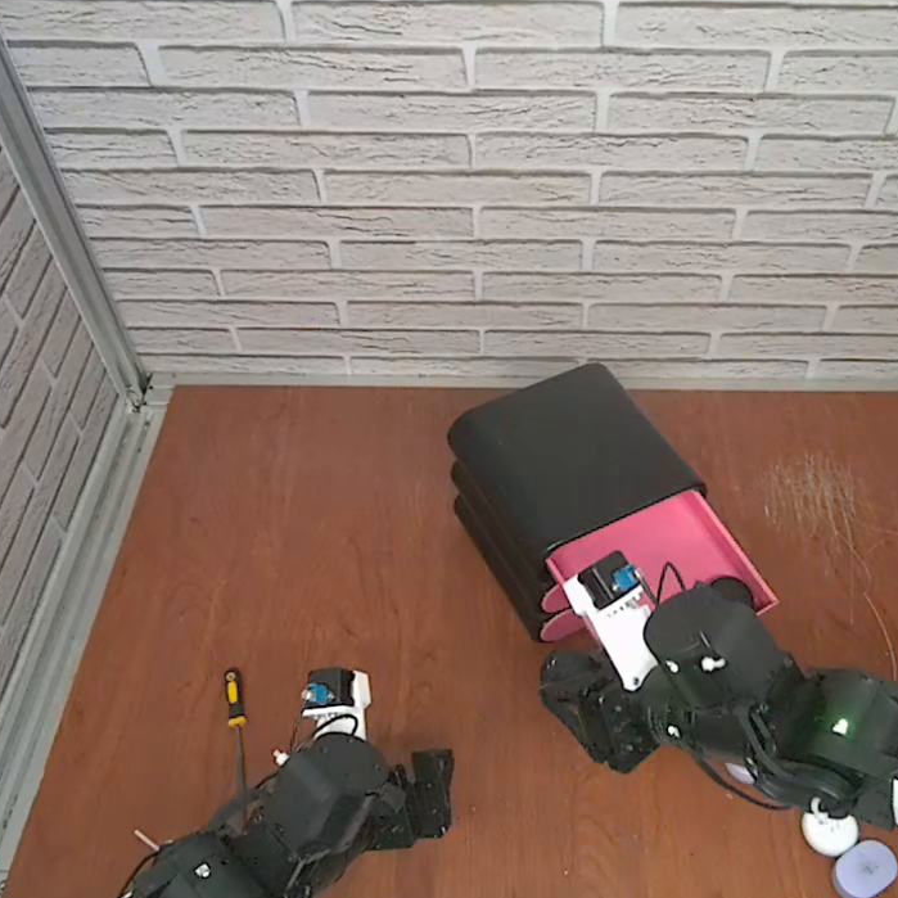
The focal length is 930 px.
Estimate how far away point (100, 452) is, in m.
1.203
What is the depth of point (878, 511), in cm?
110.7
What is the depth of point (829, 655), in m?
0.987
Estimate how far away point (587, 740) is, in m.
0.669
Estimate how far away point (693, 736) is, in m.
0.619
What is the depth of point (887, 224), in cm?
108.5
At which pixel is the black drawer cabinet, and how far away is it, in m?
(545, 469), 0.962 m
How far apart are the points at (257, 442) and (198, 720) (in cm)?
37.0
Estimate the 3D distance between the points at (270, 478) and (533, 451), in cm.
36.6
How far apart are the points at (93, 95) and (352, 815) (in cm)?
77.9
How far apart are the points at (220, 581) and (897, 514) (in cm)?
79.0
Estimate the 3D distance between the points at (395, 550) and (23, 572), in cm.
40.3
